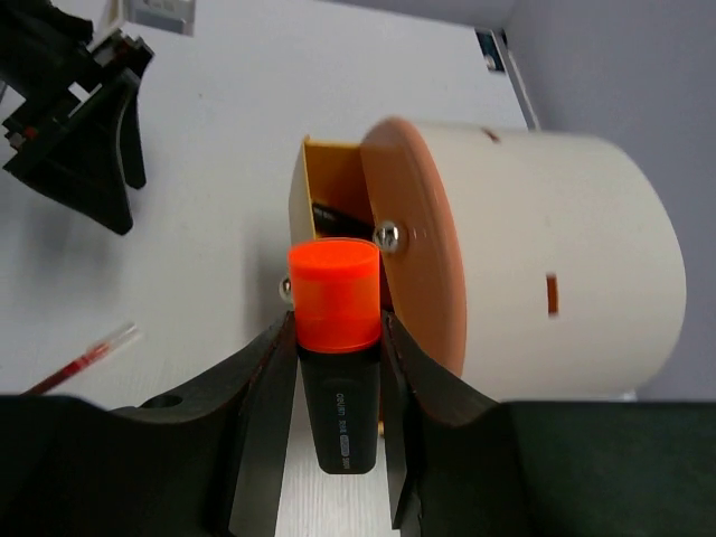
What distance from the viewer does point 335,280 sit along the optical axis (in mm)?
124

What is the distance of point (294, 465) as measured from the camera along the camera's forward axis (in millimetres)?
388

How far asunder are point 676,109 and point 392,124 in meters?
0.409

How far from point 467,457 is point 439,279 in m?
0.192

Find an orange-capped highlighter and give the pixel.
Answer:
[333, 297]

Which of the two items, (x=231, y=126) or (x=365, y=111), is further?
(x=365, y=111)

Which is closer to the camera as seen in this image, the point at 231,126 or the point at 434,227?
the point at 434,227

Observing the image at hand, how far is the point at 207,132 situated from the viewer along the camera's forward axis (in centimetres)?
53.3

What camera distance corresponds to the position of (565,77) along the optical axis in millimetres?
671

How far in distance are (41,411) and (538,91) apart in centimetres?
83.3

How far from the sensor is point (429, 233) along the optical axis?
24.5 centimetres

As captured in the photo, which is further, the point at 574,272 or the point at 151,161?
the point at 151,161

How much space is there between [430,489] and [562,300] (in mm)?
207

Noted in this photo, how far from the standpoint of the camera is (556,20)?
691 mm

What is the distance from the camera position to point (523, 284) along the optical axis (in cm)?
23.5

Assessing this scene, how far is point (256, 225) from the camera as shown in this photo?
491mm

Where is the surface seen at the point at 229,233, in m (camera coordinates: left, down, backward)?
(0.140, -0.046, -0.478)

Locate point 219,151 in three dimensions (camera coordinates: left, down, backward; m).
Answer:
(0.166, -0.149, -0.525)
